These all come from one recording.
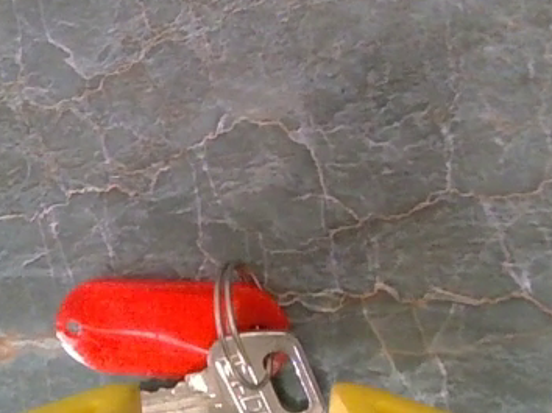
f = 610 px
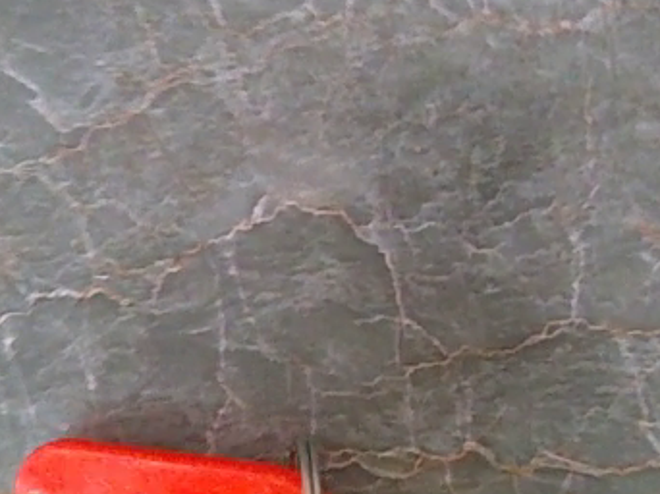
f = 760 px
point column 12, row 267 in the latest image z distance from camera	11.0 centimeters.
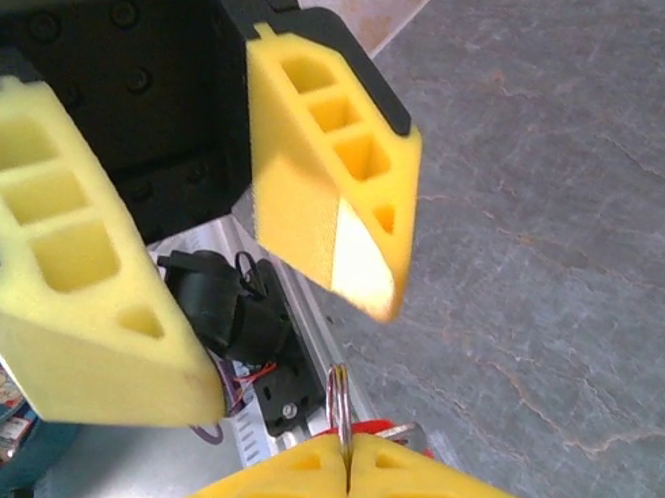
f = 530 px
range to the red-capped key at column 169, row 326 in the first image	12.2 centimeters.
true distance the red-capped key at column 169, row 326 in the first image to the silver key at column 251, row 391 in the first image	2.1 centimeters.
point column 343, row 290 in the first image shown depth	12.1 centimeters.
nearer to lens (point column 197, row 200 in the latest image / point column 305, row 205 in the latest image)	Point column 305, row 205 in the latest image.
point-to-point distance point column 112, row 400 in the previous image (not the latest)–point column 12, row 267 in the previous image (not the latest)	2.4 centimeters.
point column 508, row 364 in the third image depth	38.5 centimeters.
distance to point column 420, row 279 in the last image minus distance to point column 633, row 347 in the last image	13.1 centimeters.
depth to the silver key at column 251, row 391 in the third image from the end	12.4 centimeters.
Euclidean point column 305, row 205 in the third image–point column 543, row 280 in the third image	32.5 centimeters.
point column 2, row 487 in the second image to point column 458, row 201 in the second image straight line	8.2 centimeters.
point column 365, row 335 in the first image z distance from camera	12.2 centimeters.
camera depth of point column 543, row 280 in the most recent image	39.4 centimeters.
